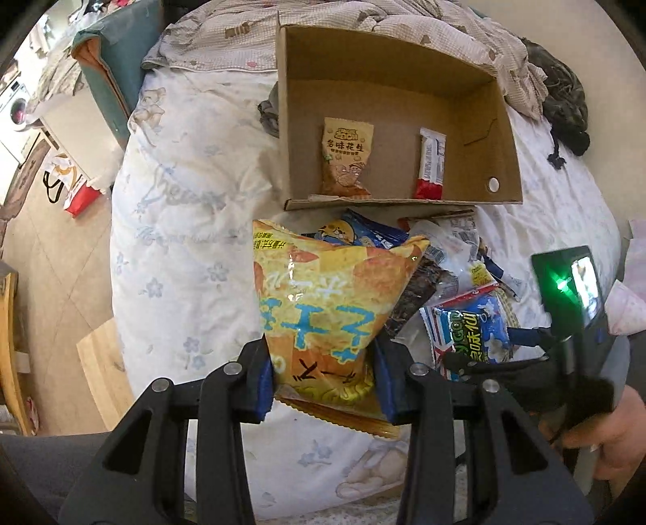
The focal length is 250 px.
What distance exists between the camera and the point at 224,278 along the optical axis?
22.8 cm

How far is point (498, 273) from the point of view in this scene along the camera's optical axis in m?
0.255

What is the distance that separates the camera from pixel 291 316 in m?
0.084

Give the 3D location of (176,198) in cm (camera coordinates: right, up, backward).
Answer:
(-17.6, 7.2, -25.2)

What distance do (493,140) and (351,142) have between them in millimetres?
201

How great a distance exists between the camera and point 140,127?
0.941ft

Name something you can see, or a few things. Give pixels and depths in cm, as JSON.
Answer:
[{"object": "peanut packet", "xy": [346, 158], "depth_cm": 26.5}, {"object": "red-and-white bar", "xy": [431, 164], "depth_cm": 28.7}, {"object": "bed", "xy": [182, 226], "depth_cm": 24.1}, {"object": "cardboard box", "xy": [501, 105], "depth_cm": 21.7}, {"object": "yellow chip bag", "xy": [327, 307], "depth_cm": 8.3}]

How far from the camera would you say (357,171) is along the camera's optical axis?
258 mm

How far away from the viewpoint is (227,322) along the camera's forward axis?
0.215 m

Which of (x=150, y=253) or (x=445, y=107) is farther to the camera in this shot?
(x=445, y=107)

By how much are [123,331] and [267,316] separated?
0.765 ft

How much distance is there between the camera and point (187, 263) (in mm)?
228

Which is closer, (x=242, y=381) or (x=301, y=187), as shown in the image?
(x=242, y=381)

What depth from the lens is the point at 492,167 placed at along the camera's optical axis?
0.268 meters

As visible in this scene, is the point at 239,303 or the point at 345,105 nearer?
the point at 239,303

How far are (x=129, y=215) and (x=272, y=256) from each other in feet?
0.901

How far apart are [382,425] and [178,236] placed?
0.255 m

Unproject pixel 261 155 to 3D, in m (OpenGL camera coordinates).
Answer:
(-0.079, 0.129, -0.285)
